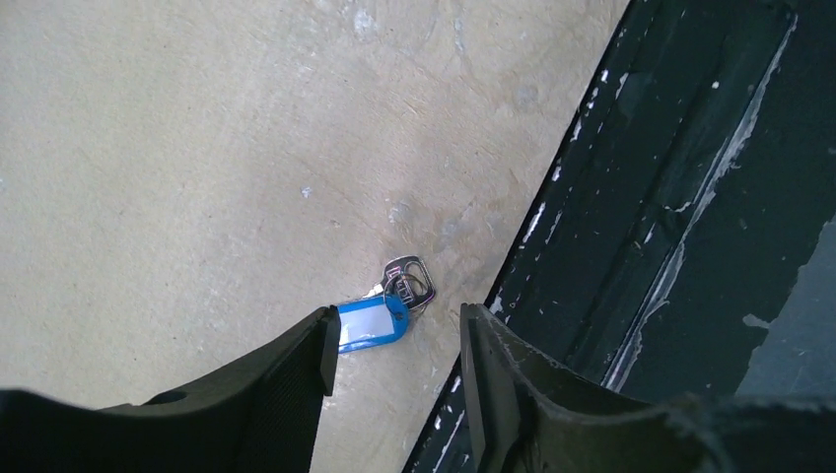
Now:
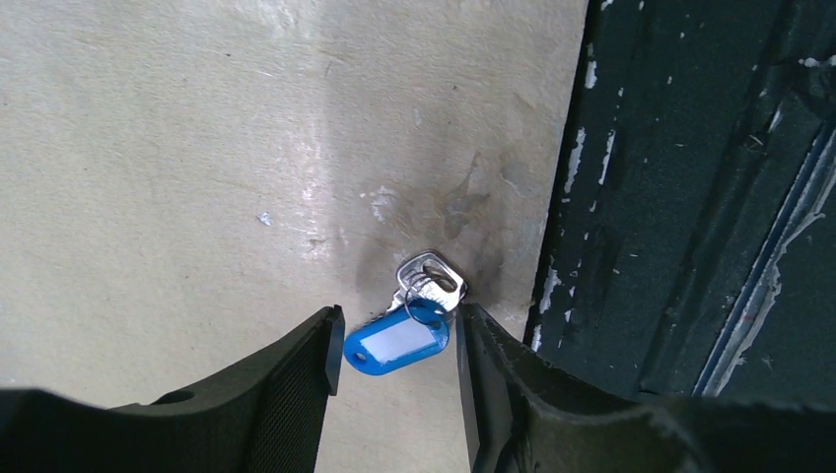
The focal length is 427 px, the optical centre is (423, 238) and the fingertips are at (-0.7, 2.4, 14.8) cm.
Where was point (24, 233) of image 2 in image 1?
[92, 134]
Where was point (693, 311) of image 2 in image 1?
[584, 362]
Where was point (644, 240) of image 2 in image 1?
[564, 292]
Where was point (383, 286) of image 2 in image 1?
[368, 275]
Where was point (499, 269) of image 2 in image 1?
[460, 287]
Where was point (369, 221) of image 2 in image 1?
[382, 220]
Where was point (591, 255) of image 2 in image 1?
[527, 293]
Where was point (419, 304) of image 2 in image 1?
[394, 295]
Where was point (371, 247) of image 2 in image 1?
[374, 240]
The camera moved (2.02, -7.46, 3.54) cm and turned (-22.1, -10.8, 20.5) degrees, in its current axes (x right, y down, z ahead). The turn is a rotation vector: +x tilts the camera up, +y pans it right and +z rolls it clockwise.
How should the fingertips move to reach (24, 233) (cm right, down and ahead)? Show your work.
Same point in image 1: (92, 134)
Lens distortion: small
Without the rotation = (92, 134) rotated by (22.1, 10.8, -20.5) degrees = (133, 81)
Shift in y = 81 - 233 = -152 px
Pixels from centre = 81 - 238 = -157 px
Depth = (focal length · move down - pixels from centre · move ahead) / shift = (427 · (-7.46) - (-157) · 3.54) / (-152) = (-3185.42 - (-555.78)) / (-152) = -2629.64 / (-152) = 17.3 cm
Right of the camera ≈ -16.4 cm
Down from the camera ≈ -0.2 cm
From the fingertips = (right, down, depth) - fingertips = (-16.4, -0.2, 17.3) - (-0.7, 2.4, 14.8) = (-15.7, -2.6, 2.5) cm
Is that point where the fingertips would close? no
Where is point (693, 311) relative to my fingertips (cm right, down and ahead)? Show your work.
Same point in image 1: (584, 362)
Lens distortion: small
Without the rotation = (584, 362) rotated by (22.1, 10.8, -20.5) degrees = (688, 116)
Shift in y = 116 - 311 = -195 px
Pixels from centre = 116 - 238 = -122 px
Depth = (focal length · move down - pixels from centre · move ahead) / shift = (427 · (-7.46) - (-122) · 3.54) / (-195) = (-3185.42 - (-431.88)) / (-195) = -2753.54 / (-195) = 14.1 cm
Right of the camera = (x - centre x) · depth / focal length = (693 - 423) · 14.1 / 427 = 8.9 cm
Down from the camera = (y - centre y) · depth / focal length = (311 - 238) · 14.1 / 427 = 2.4 cm
From the fingertips = (right, down, depth) - fingertips = (8.9, 2.4, 14.1) - (-0.7, 2.4, 14.8) = (9.6, 0.0, -0.7) cm
Is that point where the fingertips would close? no
